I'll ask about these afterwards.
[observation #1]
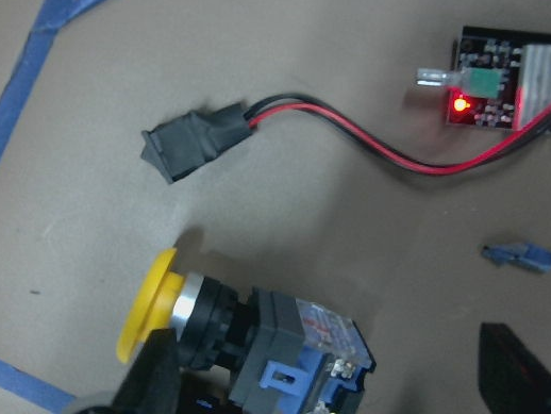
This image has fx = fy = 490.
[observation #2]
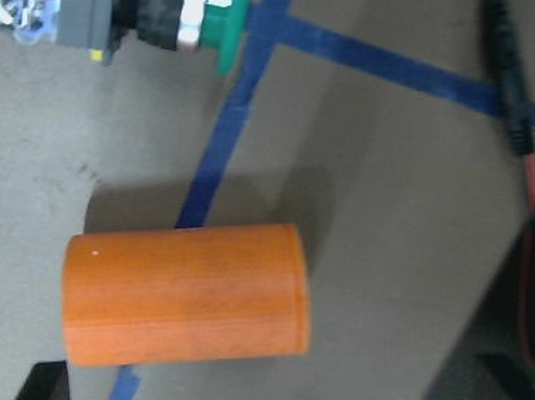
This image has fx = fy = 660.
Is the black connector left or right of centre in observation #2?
Right

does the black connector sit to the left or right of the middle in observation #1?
Left

